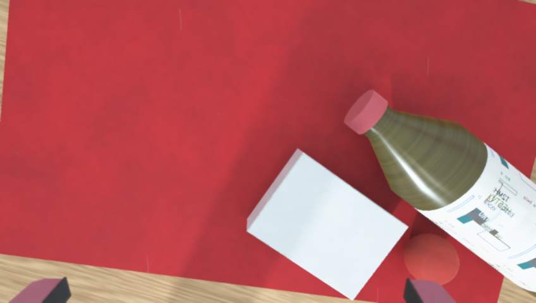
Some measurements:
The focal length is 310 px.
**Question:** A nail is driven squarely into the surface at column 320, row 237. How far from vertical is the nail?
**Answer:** approximately 0 deg

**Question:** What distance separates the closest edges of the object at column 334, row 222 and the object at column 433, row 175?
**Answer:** approximately 1.4 centimeters

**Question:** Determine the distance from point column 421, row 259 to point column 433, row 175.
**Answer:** approximately 7.9 centimeters

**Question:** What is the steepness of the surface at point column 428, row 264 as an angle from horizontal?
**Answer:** approximately 37 deg

